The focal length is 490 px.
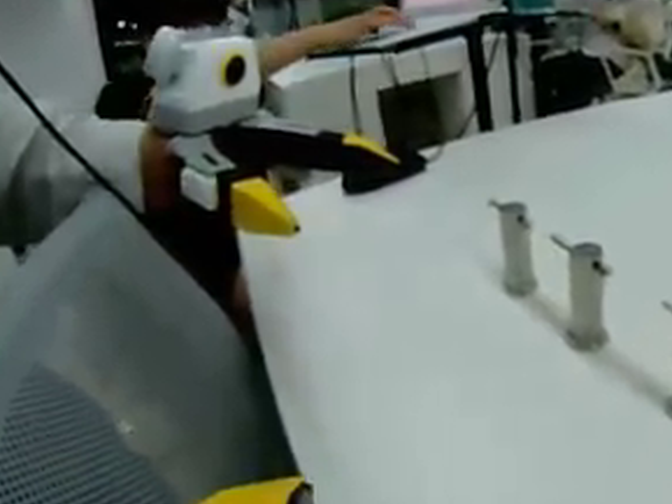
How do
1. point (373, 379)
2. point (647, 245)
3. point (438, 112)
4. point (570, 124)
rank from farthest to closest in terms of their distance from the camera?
point (438, 112) > point (570, 124) > point (647, 245) > point (373, 379)

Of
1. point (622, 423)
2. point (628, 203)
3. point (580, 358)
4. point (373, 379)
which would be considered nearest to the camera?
point (622, 423)

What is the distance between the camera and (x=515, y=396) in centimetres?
24.9

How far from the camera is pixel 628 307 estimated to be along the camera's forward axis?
11.00 inches

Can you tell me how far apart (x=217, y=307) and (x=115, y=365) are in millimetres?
152

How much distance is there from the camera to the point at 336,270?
1.429ft

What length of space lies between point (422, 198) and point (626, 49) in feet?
6.97

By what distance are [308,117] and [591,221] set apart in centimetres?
178.3

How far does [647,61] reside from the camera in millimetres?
1941

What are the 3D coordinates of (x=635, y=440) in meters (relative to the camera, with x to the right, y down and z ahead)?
(0.140, 0.093, 0.194)

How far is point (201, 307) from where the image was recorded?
373 millimetres

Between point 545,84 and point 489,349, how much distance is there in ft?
7.70

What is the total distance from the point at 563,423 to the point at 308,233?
353mm

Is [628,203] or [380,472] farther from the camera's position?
[628,203]

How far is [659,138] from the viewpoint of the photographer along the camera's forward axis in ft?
1.77

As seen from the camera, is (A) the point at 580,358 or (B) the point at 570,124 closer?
(A) the point at 580,358

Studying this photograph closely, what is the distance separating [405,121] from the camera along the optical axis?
99.66 inches

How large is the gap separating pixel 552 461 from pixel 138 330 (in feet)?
0.81

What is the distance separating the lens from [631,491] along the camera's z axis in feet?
0.56

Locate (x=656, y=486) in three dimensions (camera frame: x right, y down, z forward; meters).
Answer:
(0.136, 0.108, 0.168)

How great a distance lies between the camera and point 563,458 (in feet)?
0.66

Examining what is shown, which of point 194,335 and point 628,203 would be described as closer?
point 194,335

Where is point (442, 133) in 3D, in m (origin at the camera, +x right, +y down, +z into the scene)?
(0.511, -0.594, 2.377)
